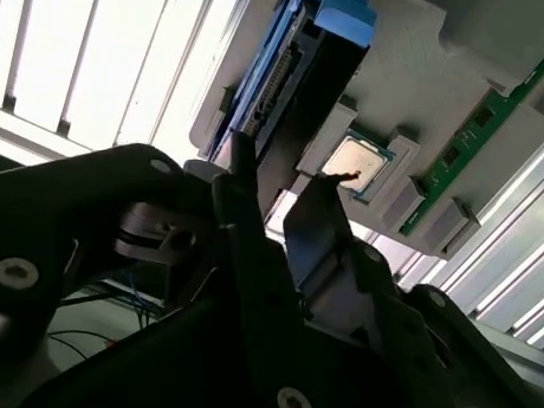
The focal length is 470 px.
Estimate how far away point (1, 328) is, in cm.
6.4
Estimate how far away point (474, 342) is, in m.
0.109
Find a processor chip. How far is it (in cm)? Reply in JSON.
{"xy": [354, 156], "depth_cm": 30.1}
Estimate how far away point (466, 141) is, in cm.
28.7
